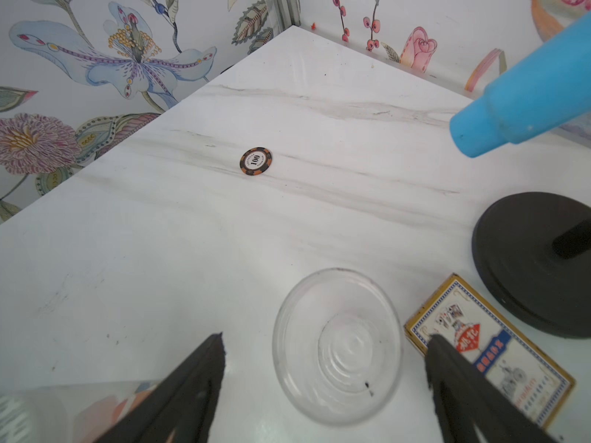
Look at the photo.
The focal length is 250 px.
(1) Name the object, the microphone stand at (554, 268) or the card box at (488, 357), that is closer to the gripper's fingertips. Answer in JSON.
Solution: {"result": "card box"}
(2) How do I get the card box at (488, 357) to the location of the poker chip at (255, 161)? Answer in camera directions: left/right, up/down, forward/back. I need it in cm. Use signs: + is left and down and forward. Answer in JSON.
Solution: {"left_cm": 19.7, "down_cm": -15.0, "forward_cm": 14.2}
(3) Which direction, right or left, would a robot push the empty jar to get it to the card box at (488, 357)? Answer in JSON.
Solution: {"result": "right"}
